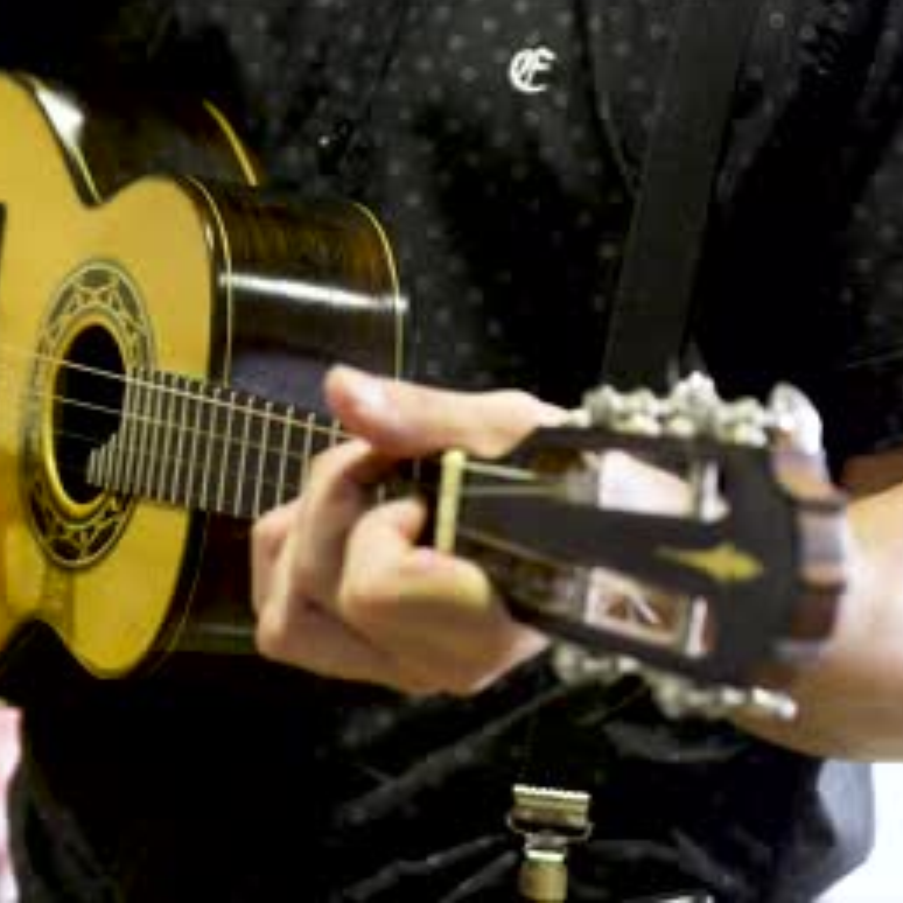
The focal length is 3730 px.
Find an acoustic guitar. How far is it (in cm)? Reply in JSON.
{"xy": [222, 414], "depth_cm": 128.5}
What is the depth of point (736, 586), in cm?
103.9
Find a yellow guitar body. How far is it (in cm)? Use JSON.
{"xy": [47, 341], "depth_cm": 145.3}
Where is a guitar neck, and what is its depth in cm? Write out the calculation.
Pixel: (218, 449)
Opposite edges: (92, 453), (435, 467)
Size in the image = sqrt((435 - 92)^2 + (467 - 453)^2) = 343 px
Real size ≈ 11.9 cm
Depth = focal length * real size / size in the image = 3730 * 11.9 / 343 = 129.4 cm
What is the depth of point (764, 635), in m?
1.033
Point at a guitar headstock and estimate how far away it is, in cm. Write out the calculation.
Pixel: (673, 544)
Opposite edges: (463, 502), (845, 579)
Size in the image = sqrt((845 - 463)^2 + (579 - 502)^2) = 390 px
Real size ≈ 11.0 cm
Depth = focal length * real size / size in the image = 3730 * 11.0 / 390 = 105.2 cm
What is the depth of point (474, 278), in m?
1.345
